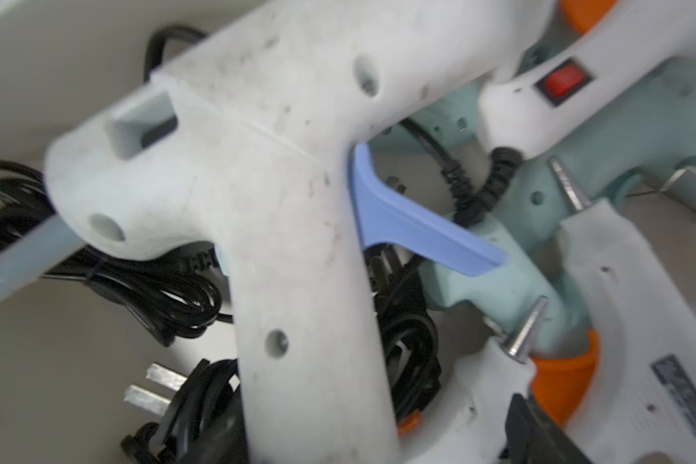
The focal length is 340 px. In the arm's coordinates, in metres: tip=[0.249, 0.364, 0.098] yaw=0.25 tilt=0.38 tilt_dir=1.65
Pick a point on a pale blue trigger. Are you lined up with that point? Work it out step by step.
Pale blue trigger: pixel (396, 220)
Going straight down, the gripper lands at: (387, 419)
Gap right in the picture ≈ 0.002 m
Gap up in the picture ≈ 0.052 m
Picture right, in the arm's axes = (cos(yaw), sin(yaw)) = (cos(0.25), sin(0.25)) = (0.969, 0.247)
Picture up, in the arm's axes = (-sin(yaw), cos(yaw)) = (-0.247, 0.969)
Move = gap right × picture right + gap up × picture up = 0.002 × (0.969, 0.247) + 0.052 × (-0.247, 0.969) = (-0.011, 0.051) m
New position = tip + move = (0.249, 0.364) + (-0.011, 0.051) = (0.238, 0.415) m
Length of the move = √((-0.011)² + 0.051²) = 0.052 m
Lined up (within 0.02 m)? 0.052 ≥ 0.02, so no
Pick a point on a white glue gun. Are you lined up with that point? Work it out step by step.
White glue gun: pixel (649, 409)
Going straight down, the gripper lands at: (387, 419)
Gap right in the picture ≈ 0.096 m
Gap up in the picture ≈ -0.012 m, ignoring height (the point only appears above the landing spot because of the viewpoint)
Picture right, in the arm's axes = (cos(yaw), sin(yaw)) = (cos(0.25), sin(0.25)) = (0.969, 0.247)
Picture up, in the arm's axes = (-sin(yaw), cos(yaw)) = (-0.247, 0.969)
Move = gap right × picture right + gap up × picture up = 0.096 × (0.969, 0.247) + (-0.012) × (-0.247, 0.969) = (0.096, 0.012) m
New position = tip + move = (0.249, 0.364) + (0.096, 0.012) = (0.345, 0.376) m
Length of the move = √(0.096² + 0.012²) = 0.097 m
Lined up (within 0.02 m)? 0.097 ≥ 0.02, so no
